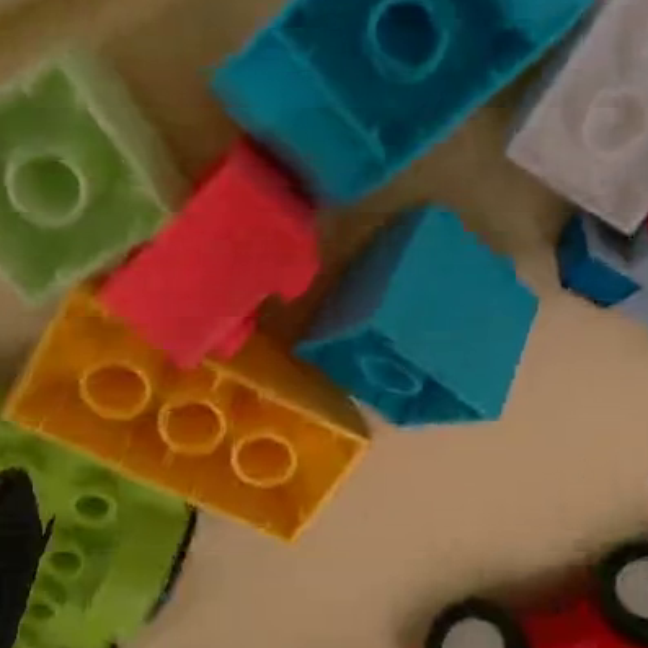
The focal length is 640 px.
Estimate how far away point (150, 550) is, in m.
0.13
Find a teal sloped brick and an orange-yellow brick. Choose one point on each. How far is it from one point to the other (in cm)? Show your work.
Teal sloped brick: at (423, 317), depth ≈ 11.4 cm
Orange-yellow brick: at (193, 431), depth ≈ 12.7 cm
Difference in the image plane ≈ 5.0 cm
Depth difference = 12.7 − 11.4 = 1.3 cm
Straight-line distance = √(difference in the image plane² + depth difference²) = √(5.0² + 1.3²) = 5.2 cm
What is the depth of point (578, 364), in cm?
15.1
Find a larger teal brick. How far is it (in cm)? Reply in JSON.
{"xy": [403, 31], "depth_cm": 10.4}
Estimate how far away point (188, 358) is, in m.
0.11
